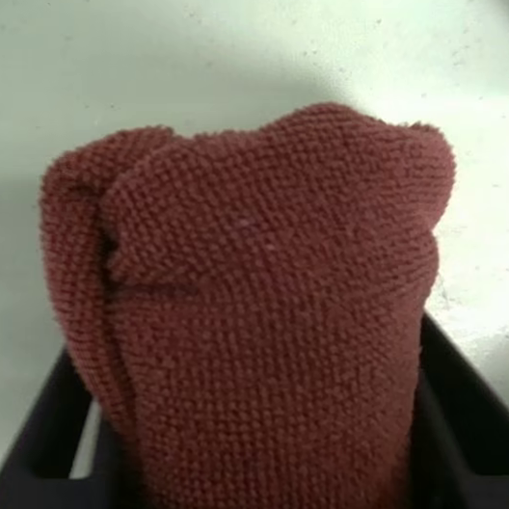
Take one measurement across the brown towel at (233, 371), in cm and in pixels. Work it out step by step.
Physical span ≈ 5.1 cm
Opposite edges: (76, 371), (417, 371)
Span in the image = 417 - 76 = 341 px
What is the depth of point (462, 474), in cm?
8.6
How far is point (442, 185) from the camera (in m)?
0.096
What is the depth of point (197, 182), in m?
0.083
